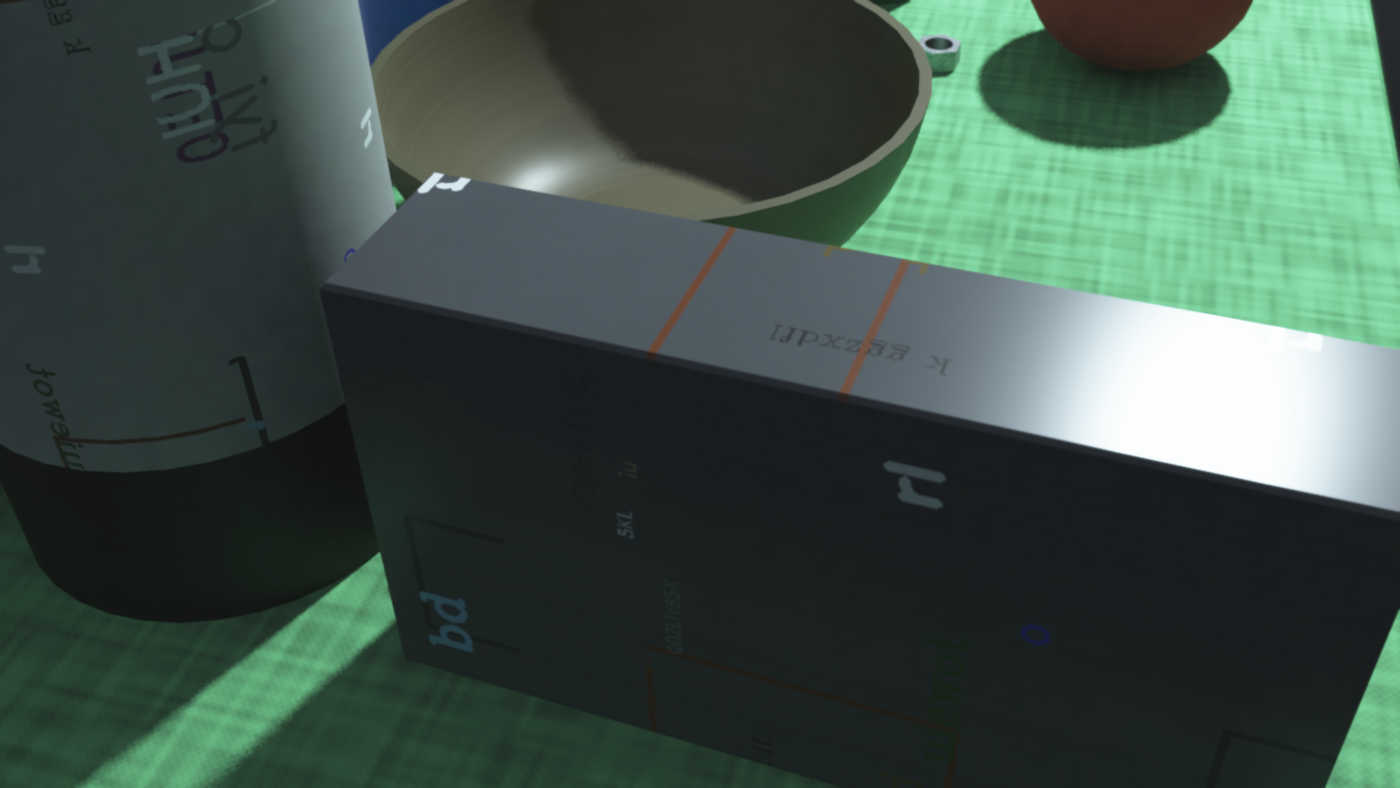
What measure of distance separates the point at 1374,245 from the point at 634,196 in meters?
0.195

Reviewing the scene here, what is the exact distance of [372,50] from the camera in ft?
1.382

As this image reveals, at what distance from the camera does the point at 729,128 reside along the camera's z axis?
40.6 cm

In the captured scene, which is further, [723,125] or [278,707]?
[723,125]

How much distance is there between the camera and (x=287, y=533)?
27.7cm

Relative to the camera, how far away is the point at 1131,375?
0.648 feet

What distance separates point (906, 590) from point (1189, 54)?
0.918 ft

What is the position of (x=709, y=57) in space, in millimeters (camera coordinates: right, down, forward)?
(3, -95, 408)

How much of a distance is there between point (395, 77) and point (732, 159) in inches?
3.77

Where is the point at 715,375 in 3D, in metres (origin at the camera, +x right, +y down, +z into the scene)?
(0.002, -0.003, 0.201)

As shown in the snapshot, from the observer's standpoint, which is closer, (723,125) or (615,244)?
(615,244)

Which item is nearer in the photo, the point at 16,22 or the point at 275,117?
the point at 16,22

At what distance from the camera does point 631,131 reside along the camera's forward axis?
1.343 feet

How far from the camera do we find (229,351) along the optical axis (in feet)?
0.814

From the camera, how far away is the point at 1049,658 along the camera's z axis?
0.212 m

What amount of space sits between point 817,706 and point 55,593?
15.8cm

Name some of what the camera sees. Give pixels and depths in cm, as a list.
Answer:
- nut (941, 52): 45.1 cm

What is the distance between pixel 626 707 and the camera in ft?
0.844
